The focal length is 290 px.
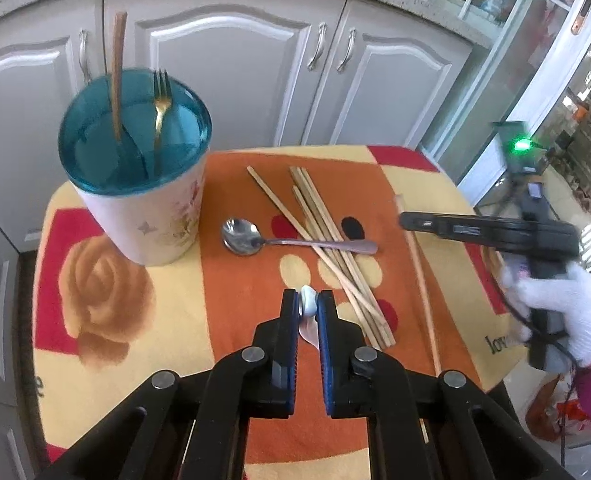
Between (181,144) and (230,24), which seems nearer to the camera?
(181,144)

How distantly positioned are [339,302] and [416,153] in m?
0.34

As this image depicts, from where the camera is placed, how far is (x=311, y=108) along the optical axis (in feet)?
2.06

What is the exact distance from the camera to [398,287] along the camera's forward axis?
297 mm

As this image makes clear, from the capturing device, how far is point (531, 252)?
0.16 metres

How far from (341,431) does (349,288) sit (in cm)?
13.7

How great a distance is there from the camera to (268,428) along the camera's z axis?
7.65 inches

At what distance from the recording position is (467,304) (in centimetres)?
30.5

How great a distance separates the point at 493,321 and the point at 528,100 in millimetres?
616

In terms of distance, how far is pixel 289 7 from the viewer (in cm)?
39.9

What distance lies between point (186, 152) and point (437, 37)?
69.4 cm

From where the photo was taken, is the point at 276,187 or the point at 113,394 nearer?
the point at 113,394

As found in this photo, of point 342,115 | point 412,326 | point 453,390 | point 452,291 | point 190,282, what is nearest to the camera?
point 453,390

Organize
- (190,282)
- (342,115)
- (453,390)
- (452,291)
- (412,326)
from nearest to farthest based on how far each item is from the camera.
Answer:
1. (453,390)
2. (190,282)
3. (412,326)
4. (452,291)
5. (342,115)

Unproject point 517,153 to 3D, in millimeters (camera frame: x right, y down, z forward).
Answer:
(172, -66, 169)

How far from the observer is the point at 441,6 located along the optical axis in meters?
0.65

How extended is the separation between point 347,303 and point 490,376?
20.1cm

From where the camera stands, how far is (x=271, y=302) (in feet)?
0.85

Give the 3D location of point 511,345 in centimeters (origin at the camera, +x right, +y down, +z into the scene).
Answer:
(28.0, 14.1, 28.2)

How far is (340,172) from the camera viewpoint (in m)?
0.38

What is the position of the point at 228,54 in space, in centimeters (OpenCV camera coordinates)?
(-12.8, -34.3, 44.6)

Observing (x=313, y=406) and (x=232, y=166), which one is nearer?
(x=313, y=406)

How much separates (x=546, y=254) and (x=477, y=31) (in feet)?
2.33
